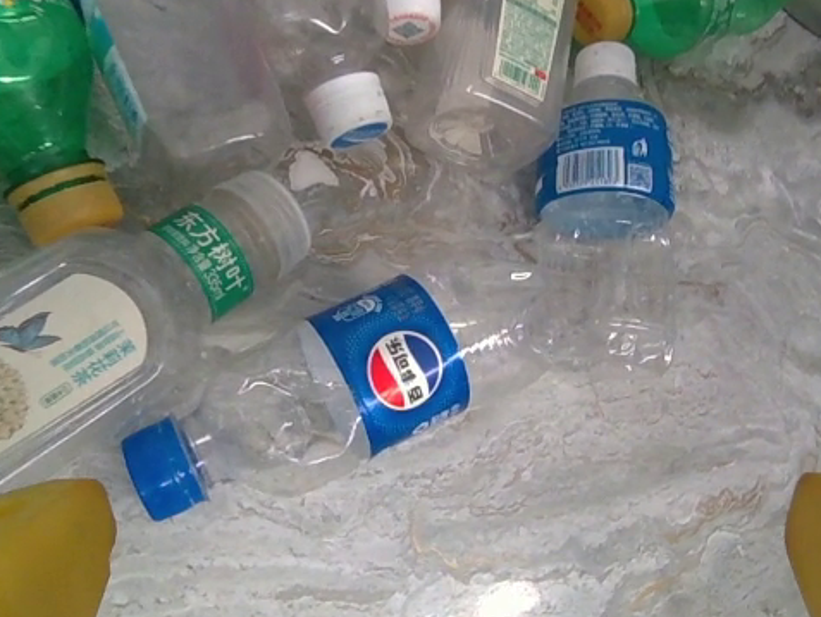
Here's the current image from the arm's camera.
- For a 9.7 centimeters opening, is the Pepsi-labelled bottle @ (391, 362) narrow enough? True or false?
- True
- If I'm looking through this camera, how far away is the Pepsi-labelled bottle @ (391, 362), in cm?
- 22.6 centimeters
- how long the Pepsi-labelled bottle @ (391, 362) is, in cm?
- 14.7 centimeters
